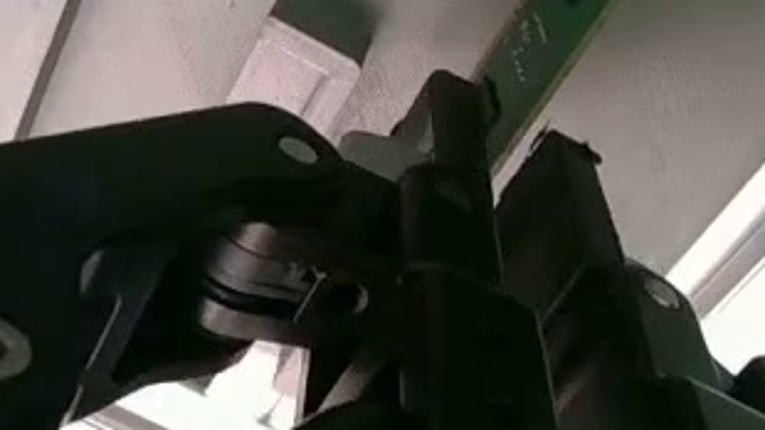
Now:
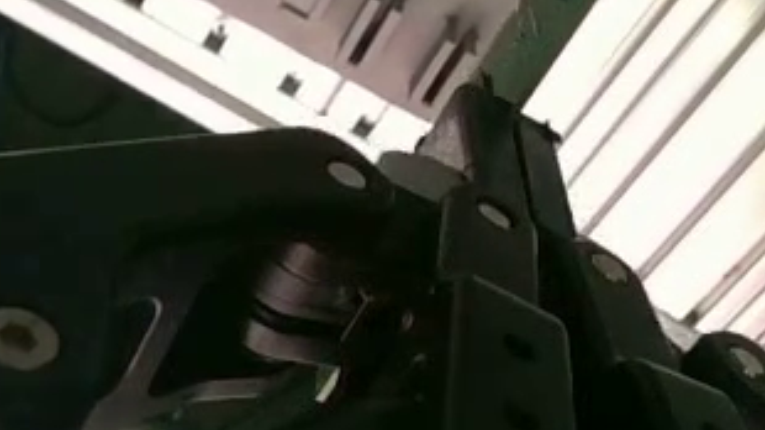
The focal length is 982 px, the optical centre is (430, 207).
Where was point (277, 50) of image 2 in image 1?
hidden
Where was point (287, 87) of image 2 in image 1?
hidden
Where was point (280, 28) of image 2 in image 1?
hidden
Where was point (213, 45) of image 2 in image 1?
hidden
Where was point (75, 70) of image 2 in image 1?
hidden
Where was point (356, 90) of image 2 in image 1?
hidden
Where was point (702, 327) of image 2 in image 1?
out of view
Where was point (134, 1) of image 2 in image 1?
out of view
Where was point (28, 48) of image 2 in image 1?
out of view
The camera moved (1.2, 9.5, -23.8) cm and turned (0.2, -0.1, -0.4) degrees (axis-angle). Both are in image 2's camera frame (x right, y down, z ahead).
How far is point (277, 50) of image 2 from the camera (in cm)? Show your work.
In image 1: hidden, so can't triangulate
Depth ≈ 45.1 cm
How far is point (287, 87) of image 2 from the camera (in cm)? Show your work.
In image 1: hidden, so can't triangulate
Depth ≈ 46.5 cm
